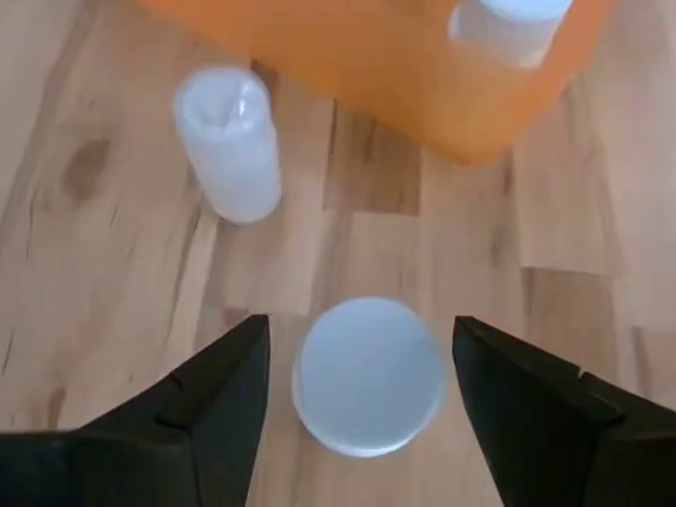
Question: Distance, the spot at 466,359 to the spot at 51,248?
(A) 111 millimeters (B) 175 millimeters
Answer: (B) 175 millimeters

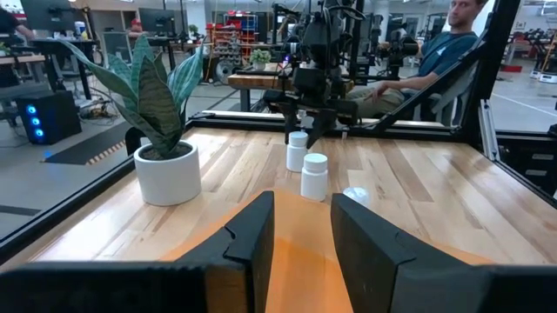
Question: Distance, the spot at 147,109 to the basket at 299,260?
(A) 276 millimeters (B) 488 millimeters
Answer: (A) 276 millimeters

